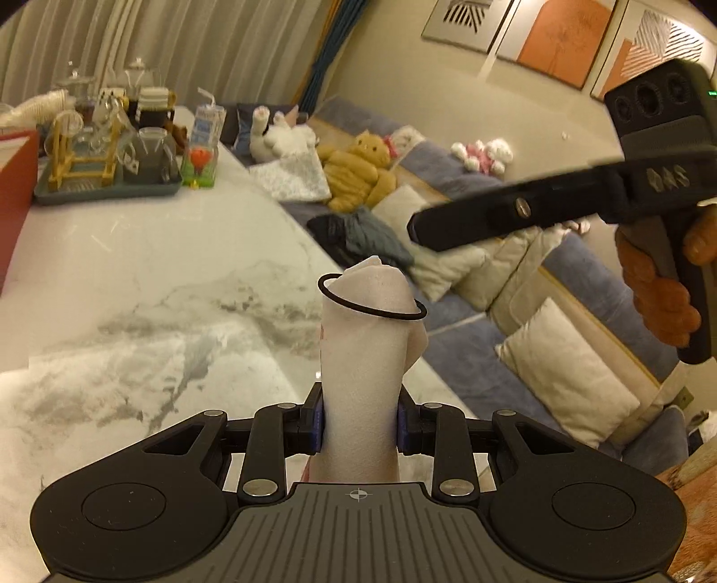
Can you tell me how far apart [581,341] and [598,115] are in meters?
1.024

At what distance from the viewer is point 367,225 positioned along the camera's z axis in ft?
4.039

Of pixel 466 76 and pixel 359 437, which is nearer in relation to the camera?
pixel 359 437

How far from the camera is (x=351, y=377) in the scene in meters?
0.114

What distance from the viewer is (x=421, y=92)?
1637mm

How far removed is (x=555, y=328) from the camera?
3.331ft

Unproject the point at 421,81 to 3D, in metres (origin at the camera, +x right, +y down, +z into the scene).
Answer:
(0.369, -1.346, 1.620)

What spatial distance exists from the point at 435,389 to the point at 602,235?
4.255 ft

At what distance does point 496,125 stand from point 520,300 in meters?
0.913

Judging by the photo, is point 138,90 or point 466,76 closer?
point 138,90

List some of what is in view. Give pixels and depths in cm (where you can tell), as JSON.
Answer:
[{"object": "milk carton", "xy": [207, 126], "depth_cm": 53.9}, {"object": "shopping bag", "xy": [363, 359], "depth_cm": 11.4}, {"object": "thin black elastic band", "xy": [372, 310]}, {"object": "glossy white marble table", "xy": [135, 269], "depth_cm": 29.6}]

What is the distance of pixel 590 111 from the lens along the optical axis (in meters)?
1.043

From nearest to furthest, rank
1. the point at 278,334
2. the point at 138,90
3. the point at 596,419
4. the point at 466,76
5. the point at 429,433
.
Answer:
the point at 429,433, the point at 278,334, the point at 138,90, the point at 596,419, the point at 466,76

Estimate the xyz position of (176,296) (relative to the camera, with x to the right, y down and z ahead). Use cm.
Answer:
(-18.1, -1.4, 29.7)

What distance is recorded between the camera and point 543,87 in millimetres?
1169

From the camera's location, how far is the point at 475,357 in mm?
1045

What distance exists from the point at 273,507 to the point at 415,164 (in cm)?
164.0

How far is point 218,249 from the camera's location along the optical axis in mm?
383
